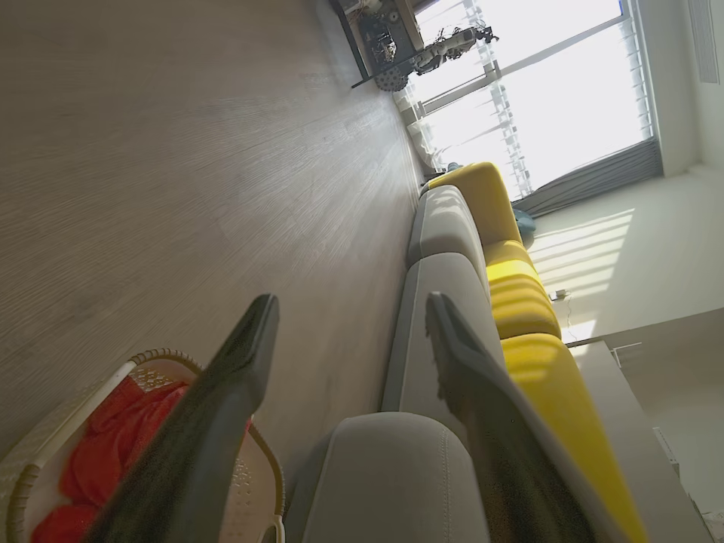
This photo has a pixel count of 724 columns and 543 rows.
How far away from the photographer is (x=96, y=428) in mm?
384

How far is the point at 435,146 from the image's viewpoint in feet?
12.939

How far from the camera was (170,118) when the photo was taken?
0.742 meters

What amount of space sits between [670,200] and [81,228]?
4.154 m

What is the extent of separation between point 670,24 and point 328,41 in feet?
10.348

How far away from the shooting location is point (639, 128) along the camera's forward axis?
11.542 ft

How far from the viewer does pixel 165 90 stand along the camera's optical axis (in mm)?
753

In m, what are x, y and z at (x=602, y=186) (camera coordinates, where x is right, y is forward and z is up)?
(2.510, 3.767, 0.886)

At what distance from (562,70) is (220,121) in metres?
3.745

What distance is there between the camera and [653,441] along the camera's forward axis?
1.534 m

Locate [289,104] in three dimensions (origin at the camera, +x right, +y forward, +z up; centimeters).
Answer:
(-26.4, 132.0, 61.1)

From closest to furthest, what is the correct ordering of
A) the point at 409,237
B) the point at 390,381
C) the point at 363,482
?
the point at 363,482
the point at 390,381
the point at 409,237

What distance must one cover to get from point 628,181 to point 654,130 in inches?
20.35

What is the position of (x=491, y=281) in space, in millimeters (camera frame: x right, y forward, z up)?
(890, 2546, -70)

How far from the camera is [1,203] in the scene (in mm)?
432

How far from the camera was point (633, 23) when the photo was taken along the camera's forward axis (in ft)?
10.260

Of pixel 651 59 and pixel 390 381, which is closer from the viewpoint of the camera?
pixel 390 381

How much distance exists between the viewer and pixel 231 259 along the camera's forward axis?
0.785 meters

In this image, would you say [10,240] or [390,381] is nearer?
[10,240]

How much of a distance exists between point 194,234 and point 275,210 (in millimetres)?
326

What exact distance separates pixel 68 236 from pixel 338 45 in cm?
228.4

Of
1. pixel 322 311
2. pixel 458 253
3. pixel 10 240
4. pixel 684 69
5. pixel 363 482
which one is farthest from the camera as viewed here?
pixel 684 69

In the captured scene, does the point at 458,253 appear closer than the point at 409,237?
Yes
